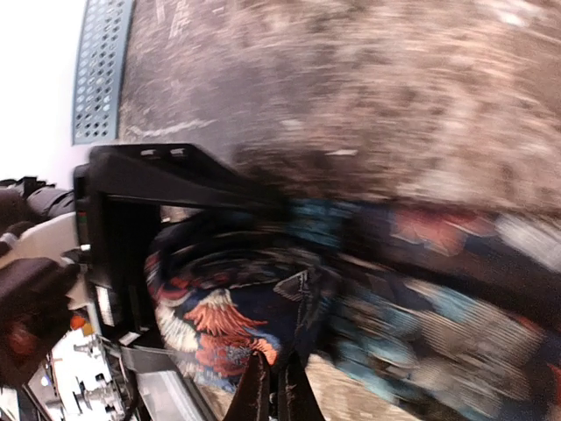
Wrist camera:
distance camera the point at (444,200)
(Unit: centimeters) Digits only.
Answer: 7.8
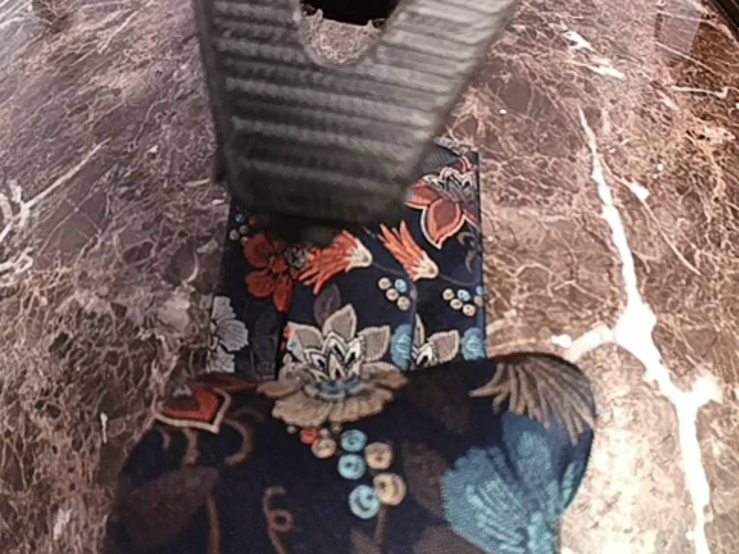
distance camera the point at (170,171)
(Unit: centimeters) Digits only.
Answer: 18.0
